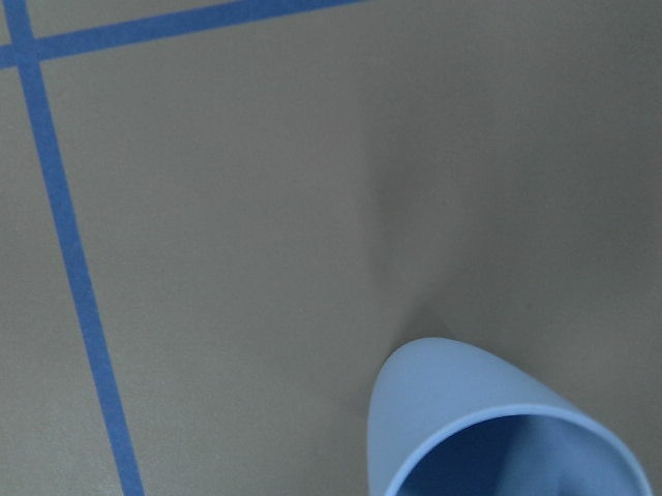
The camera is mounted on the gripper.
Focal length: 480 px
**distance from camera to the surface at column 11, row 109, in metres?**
I'd say 0.219 m.

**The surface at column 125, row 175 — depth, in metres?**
The camera is 0.223 m from the surface at column 125, row 175.

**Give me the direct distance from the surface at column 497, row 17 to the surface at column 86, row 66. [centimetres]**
About 18.8 cm.

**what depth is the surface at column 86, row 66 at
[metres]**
About 0.218 m.

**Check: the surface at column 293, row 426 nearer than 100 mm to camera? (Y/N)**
N.

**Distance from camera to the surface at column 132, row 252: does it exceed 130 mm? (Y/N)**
Y.

